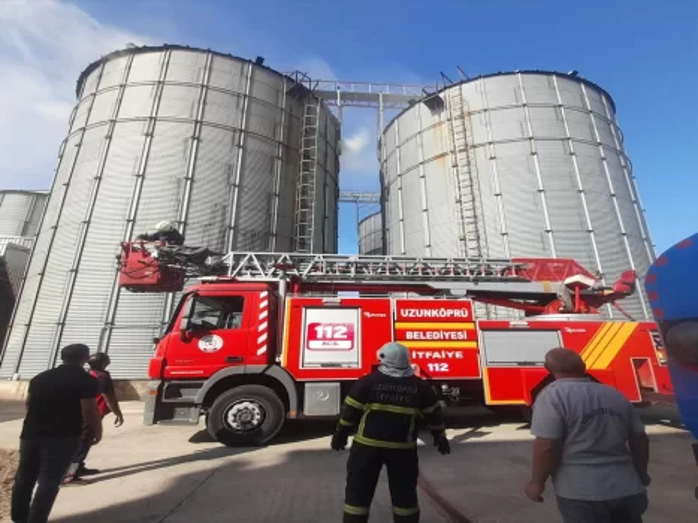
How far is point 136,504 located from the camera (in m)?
4.37

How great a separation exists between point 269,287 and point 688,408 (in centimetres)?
662

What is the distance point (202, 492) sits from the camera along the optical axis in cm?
462

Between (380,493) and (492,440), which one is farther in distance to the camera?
(492,440)

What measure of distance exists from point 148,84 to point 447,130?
1461 centimetres

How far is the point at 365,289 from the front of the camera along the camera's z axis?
30.5 feet

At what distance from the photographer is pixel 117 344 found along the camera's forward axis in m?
14.8

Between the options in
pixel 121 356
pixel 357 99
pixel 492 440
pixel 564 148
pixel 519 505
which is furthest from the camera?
pixel 357 99

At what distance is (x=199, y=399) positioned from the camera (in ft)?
22.4

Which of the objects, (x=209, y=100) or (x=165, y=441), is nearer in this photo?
(x=165, y=441)

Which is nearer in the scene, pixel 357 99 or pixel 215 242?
pixel 215 242

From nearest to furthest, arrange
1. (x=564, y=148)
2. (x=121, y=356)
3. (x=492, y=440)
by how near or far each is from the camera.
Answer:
(x=492, y=440)
(x=121, y=356)
(x=564, y=148)

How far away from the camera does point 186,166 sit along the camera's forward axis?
17.4 metres

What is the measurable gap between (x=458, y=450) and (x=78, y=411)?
5249mm

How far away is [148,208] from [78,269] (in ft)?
11.5

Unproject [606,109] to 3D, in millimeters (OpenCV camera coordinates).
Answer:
(13562, -7981, 19683)

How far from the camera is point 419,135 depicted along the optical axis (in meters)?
21.4

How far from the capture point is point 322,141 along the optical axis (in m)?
22.0

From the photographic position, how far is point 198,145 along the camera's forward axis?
17751mm

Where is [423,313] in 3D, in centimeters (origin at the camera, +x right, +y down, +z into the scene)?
(152, 103, 770)

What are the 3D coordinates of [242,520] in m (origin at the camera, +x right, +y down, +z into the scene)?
(-1.00, 2.48, 3.79)

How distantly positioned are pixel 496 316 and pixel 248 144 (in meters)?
13.7

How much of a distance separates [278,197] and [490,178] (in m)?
10.2
